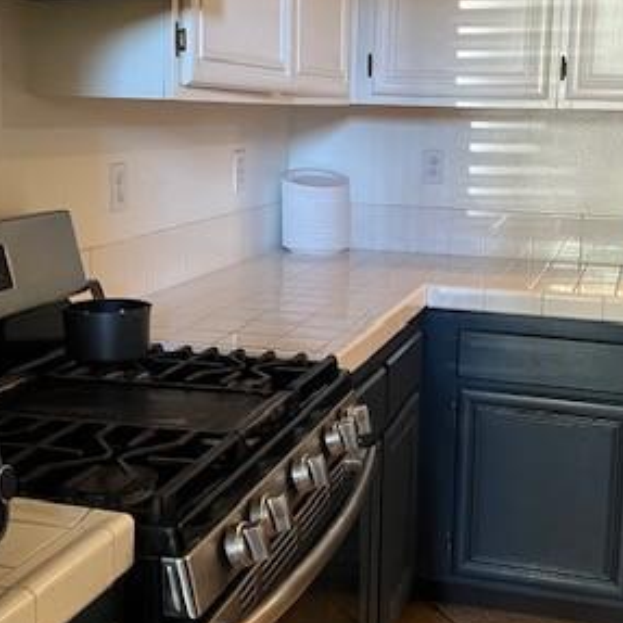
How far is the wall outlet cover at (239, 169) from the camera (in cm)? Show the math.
Endpoints: (239, 147), (238, 192)
True size ≈ 12.3 cm
Size in the image = √((239 - 238)² + (192 - 147)²) = 45 px
Focal length ≈ 1010 px
Distance from the camera = focal length · true size / size in the image = 1010 · 12.3 / 45 = 276.1 cm
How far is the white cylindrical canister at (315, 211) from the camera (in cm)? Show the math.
Endpoints: (315, 168), (315, 254)
True size ≈ 25.5 cm
Size in the image = 254 - 168 = 86 px
Distance from the camera = focal length · true size / size in the image = 1010 · 25.5 / 86 = 299.5 cm
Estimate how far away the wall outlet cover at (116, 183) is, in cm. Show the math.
Endpoints: (118, 161), (117, 211)
True size ≈ 10.6 cm
Size in the image = √((118 - 117)² + (211 - 161)²) = 50 px
Distance from the camera = focal length · true size / size in the image = 1010 · 10.6 / 50 = 214.1 cm
